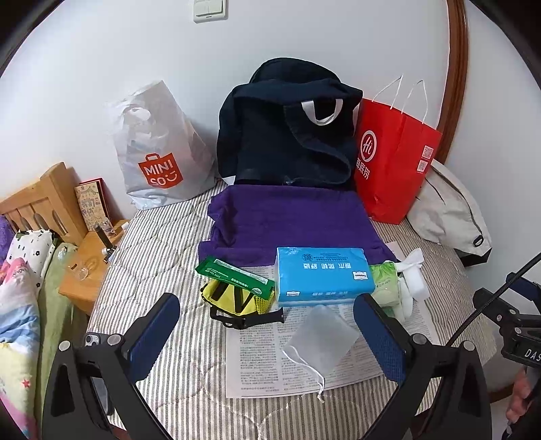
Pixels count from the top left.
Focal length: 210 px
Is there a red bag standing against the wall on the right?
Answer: Yes, a red bag stands there.
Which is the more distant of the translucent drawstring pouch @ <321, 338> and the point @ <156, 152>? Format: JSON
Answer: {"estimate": "point @ <156, 152>"}
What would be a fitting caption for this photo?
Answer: Assorted bags and packets on a striped bed
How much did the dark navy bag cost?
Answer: Can't tell from the photo.
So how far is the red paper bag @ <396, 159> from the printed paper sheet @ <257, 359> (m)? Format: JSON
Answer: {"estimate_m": 0.459}
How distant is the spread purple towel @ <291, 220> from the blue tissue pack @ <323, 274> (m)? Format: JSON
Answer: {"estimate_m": 0.191}
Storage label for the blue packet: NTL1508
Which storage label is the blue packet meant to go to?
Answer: The blue packet is meant to go to NTL1508.
